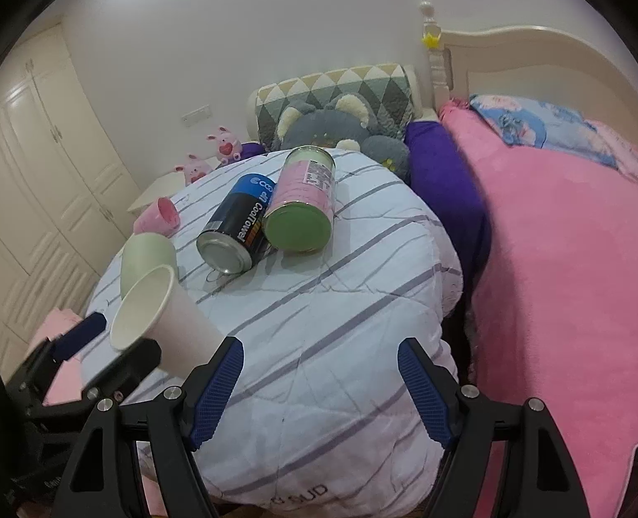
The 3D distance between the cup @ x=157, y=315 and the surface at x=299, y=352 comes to 10 cm.
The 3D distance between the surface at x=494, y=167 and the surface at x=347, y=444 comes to 68 cm.
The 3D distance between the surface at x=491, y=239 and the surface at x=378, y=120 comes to 61 cm.
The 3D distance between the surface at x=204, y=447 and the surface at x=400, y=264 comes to 22 cm.
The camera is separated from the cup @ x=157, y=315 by 12 cm.
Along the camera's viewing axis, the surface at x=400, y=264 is 21 cm out.
